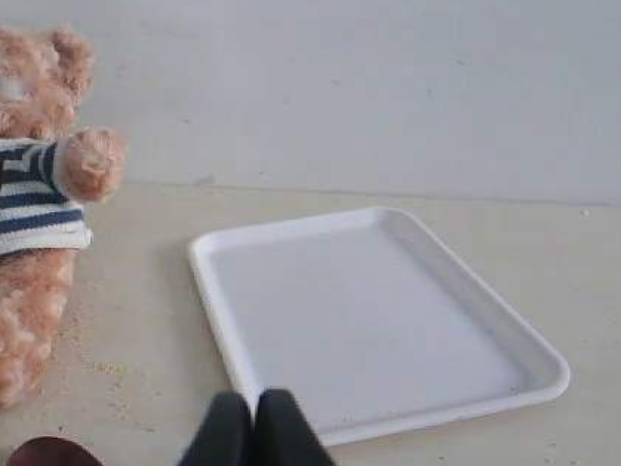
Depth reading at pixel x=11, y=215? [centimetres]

42.9 centimeters

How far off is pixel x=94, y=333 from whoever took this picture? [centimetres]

49.6 centimeters

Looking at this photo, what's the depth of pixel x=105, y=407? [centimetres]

42.8 centimeters

